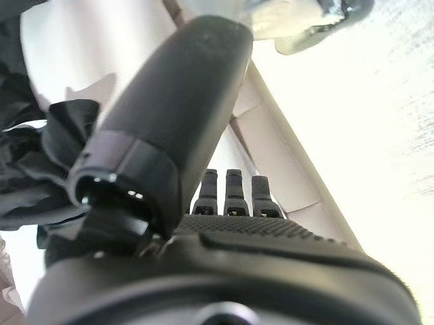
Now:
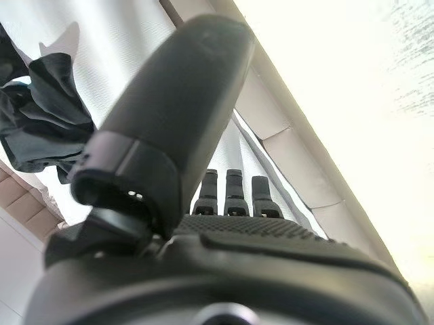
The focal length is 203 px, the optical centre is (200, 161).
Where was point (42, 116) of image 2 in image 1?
[51, 162]
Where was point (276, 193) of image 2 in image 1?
hidden
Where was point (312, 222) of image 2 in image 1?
hidden
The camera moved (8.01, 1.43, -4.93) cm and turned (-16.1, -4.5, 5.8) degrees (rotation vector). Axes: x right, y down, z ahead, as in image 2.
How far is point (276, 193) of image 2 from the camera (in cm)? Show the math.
Match in image 1: hidden, so can't triangulate
Depth by eye ≈ 52.9 cm
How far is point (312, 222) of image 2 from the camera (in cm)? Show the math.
Match in image 1: hidden, so can't triangulate
Depth by eye ≈ 58.9 cm
